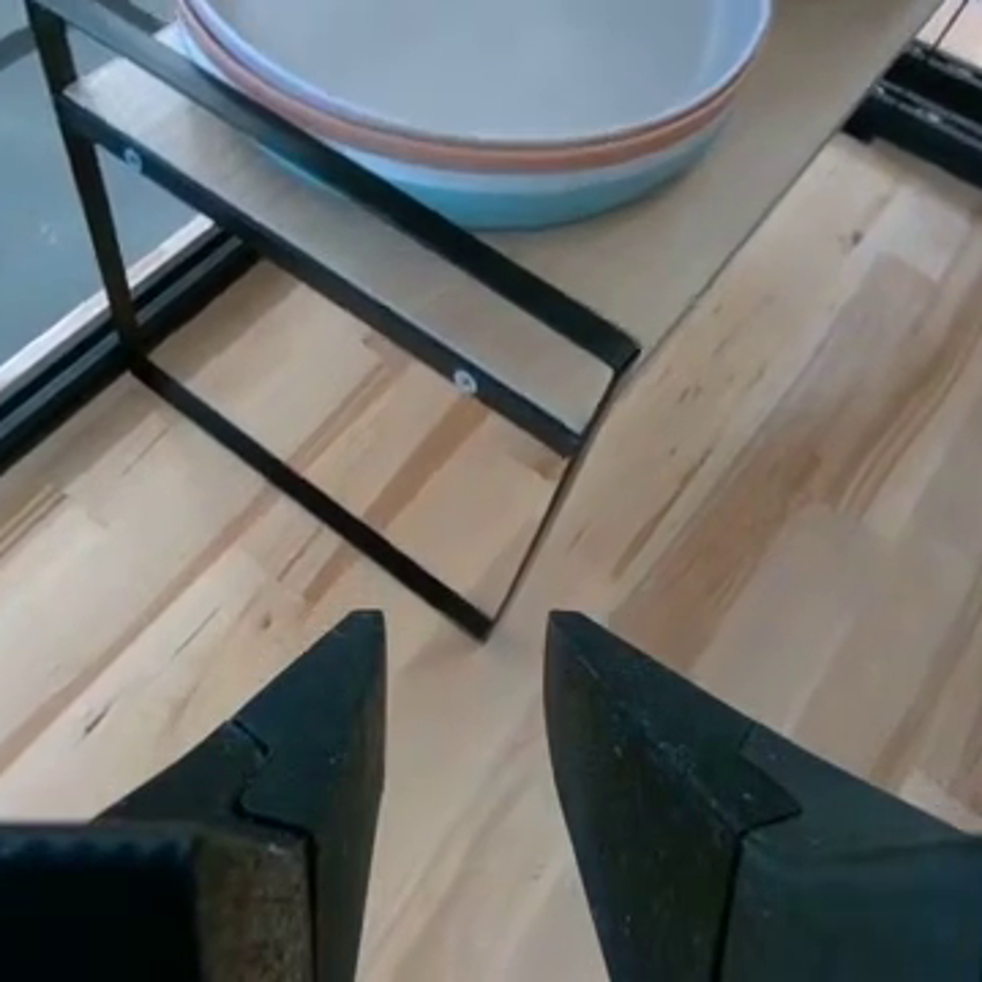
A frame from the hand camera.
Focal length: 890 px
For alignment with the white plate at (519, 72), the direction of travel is right.
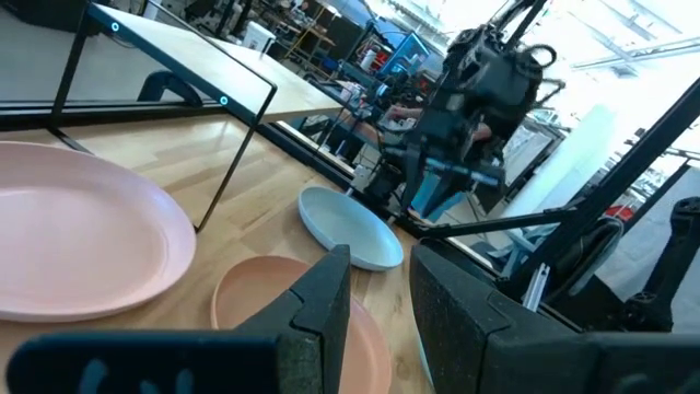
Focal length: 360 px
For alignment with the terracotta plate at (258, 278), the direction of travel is left.
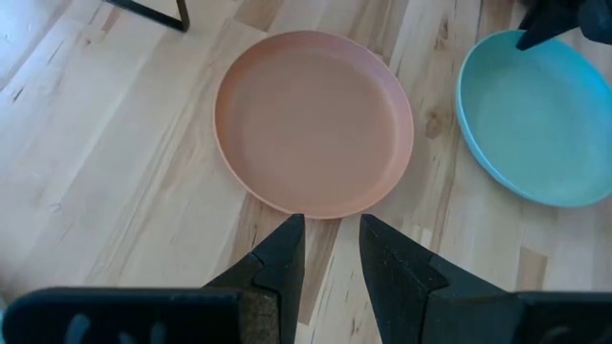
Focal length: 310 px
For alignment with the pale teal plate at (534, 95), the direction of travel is right.
